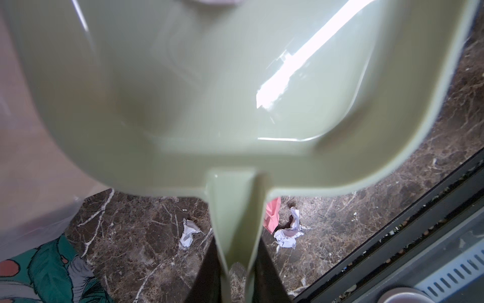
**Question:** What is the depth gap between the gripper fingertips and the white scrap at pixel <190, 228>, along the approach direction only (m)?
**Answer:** Roughly 0.163 m ahead of the tips.

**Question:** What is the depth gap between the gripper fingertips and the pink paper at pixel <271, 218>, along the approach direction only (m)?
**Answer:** Roughly 0.142 m ahead of the tips.

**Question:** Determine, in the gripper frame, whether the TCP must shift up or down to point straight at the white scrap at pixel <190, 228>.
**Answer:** You'd move down.

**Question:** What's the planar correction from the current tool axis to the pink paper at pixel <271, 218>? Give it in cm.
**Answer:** Move 6.0 cm right and 14.0 cm down.

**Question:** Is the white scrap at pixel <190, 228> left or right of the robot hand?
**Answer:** I'm going with left.

